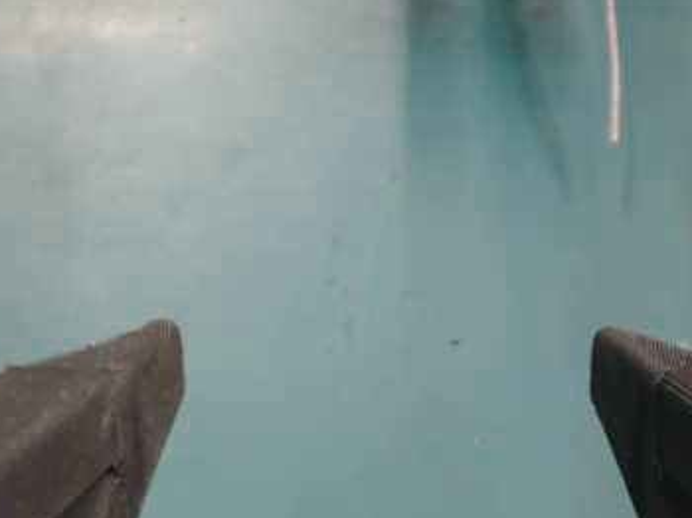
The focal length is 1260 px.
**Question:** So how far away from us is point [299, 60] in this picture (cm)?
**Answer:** 35.8 centimeters

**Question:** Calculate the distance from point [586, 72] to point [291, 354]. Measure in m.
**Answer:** 0.124 meters

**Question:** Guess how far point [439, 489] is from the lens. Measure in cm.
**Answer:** 27.8 centimeters

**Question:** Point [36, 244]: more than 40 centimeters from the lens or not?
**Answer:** Nope

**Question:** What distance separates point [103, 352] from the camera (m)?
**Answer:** 0.142 meters

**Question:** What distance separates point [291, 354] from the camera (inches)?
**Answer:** 11.8 inches

